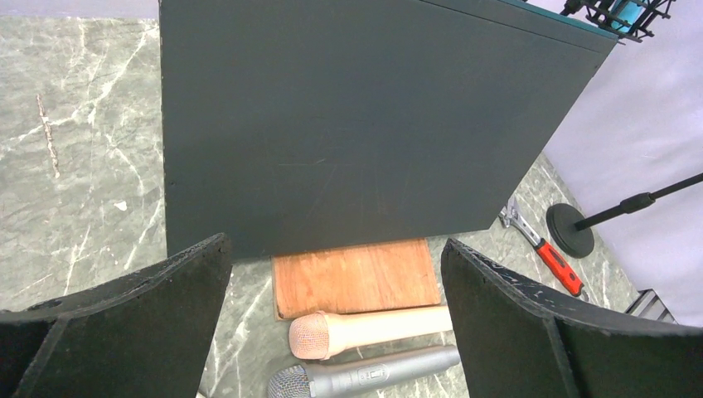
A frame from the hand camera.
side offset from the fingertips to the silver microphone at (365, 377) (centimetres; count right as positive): 2.1
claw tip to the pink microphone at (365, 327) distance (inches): 10.6
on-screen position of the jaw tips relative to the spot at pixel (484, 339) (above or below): above
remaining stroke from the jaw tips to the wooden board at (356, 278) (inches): 4.9
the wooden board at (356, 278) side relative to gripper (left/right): right
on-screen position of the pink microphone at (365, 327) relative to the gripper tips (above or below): below
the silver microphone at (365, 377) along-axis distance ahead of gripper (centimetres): 1.1
